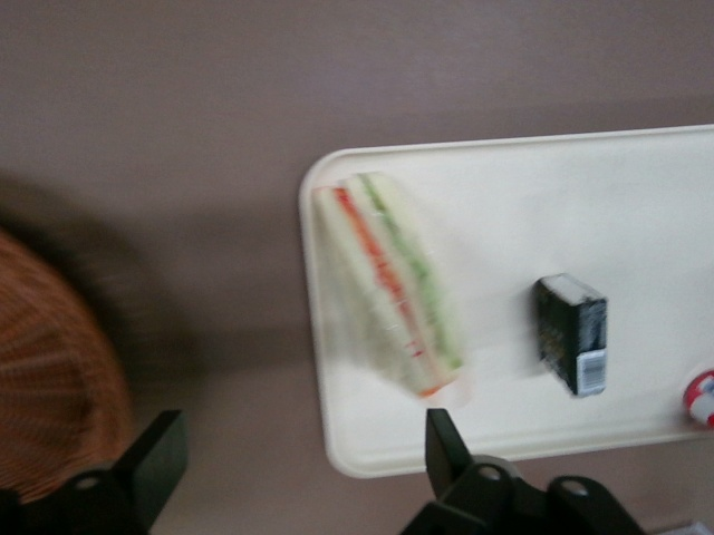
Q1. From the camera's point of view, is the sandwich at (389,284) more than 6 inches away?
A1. yes

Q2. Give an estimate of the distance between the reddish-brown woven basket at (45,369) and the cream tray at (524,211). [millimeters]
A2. roughly 361 millimeters

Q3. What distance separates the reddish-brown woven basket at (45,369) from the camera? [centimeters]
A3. roughly 30.4 centimeters

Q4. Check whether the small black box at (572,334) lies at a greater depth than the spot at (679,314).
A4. no

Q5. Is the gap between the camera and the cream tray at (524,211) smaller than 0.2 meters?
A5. no

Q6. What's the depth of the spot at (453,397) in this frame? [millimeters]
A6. roughly 357 millimeters

